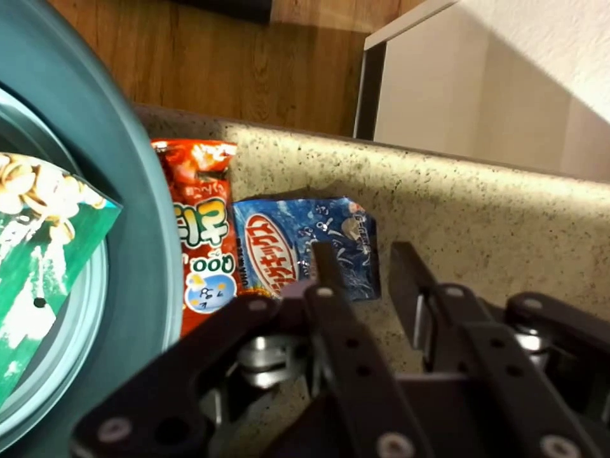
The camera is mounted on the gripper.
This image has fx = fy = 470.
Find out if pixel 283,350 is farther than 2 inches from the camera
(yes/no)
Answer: Yes
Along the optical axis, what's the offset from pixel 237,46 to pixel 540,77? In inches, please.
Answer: -16.6
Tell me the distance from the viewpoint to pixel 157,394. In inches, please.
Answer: 3.5
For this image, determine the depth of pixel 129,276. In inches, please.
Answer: 9.4
